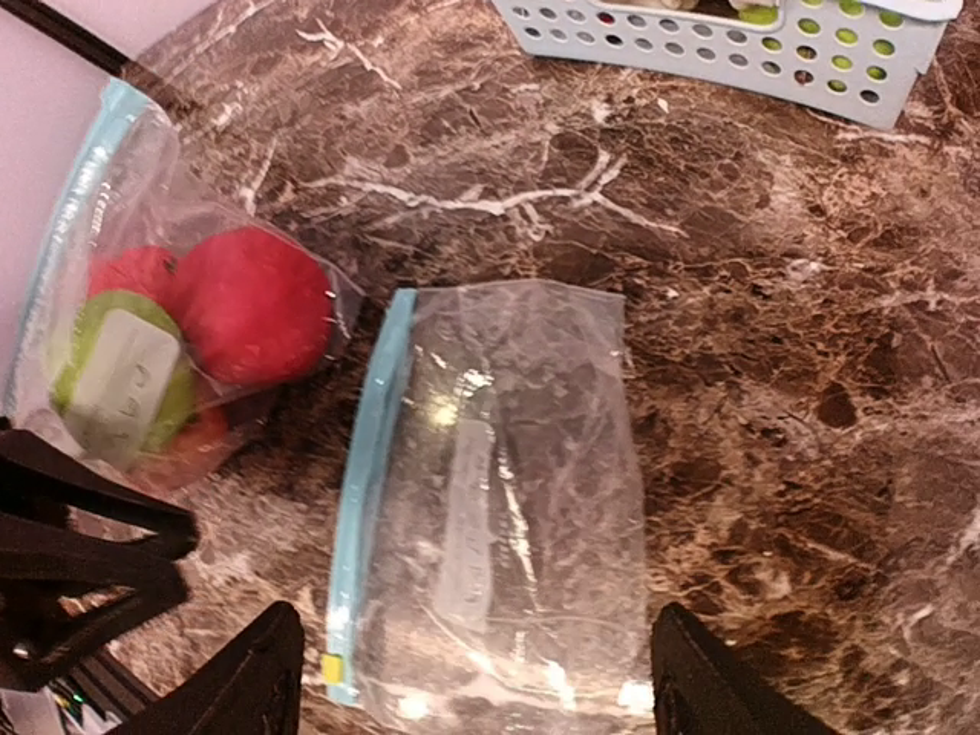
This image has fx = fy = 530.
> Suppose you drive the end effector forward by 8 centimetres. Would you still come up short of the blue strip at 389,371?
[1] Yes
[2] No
1
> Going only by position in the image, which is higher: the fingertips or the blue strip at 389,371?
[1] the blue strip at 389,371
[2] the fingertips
1
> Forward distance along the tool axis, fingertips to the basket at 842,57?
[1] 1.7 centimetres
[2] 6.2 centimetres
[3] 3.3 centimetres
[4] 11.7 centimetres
4
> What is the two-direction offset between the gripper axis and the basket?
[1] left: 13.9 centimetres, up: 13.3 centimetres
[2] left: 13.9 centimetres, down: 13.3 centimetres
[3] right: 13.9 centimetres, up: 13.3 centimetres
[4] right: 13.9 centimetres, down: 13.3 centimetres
3
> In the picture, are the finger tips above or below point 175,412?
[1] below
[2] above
1
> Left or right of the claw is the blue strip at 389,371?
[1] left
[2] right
1
